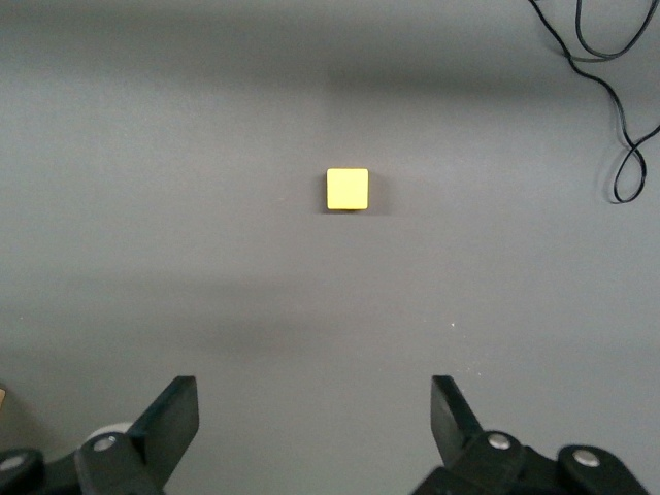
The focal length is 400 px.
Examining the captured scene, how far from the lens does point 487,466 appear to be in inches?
3.69

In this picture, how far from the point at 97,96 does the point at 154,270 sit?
0.828 feet

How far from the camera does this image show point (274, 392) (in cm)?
60.1

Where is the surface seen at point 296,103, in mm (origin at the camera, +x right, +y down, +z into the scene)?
(-48, -195, 533)

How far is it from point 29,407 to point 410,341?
0.60m

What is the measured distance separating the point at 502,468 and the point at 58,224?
25.94 inches

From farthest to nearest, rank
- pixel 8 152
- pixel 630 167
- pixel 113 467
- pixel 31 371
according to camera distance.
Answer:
pixel 31 371, pixel 8 152, pixel 630 167, pixel 113 467

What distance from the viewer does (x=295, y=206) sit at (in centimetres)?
55.5

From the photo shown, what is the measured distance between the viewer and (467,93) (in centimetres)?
52.1

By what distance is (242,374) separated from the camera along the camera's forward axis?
1.966 ft

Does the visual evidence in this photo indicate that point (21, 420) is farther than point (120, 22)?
Yes

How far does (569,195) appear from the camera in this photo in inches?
21.04

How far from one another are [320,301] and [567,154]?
0.39 meters

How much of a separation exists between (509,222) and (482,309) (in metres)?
0.13

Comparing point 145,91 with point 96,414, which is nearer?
point 145,91

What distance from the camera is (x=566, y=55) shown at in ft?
1.66

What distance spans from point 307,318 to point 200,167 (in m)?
0.26

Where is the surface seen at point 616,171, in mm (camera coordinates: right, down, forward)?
(378, -103, 527)

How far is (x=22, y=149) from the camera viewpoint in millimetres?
561

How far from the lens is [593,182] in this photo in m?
0.53

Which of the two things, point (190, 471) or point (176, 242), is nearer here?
point (176, 242)

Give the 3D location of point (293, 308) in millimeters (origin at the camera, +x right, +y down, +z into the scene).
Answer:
(-57, 87, 579)

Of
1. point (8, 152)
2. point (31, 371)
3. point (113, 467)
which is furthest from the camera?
point (31, 371)
